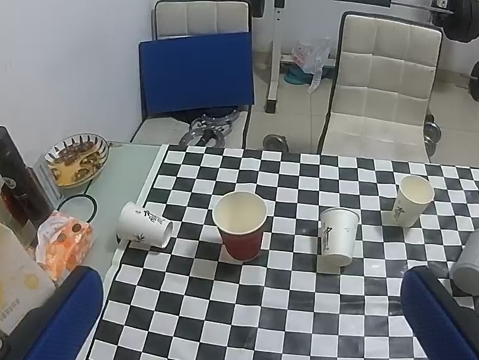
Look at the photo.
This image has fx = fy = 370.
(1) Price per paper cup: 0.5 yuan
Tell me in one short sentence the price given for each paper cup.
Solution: Each paper cup is priced at 0.5 yuan.
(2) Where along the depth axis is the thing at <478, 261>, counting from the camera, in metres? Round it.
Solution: 0.53
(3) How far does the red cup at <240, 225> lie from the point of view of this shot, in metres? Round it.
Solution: 0.60
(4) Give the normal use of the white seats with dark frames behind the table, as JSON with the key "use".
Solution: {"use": "sitting"}
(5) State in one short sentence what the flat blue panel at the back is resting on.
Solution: The flat blue panel is resting on a chair.
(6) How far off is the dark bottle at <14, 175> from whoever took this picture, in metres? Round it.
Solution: 0.56
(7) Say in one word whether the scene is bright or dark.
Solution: Bright
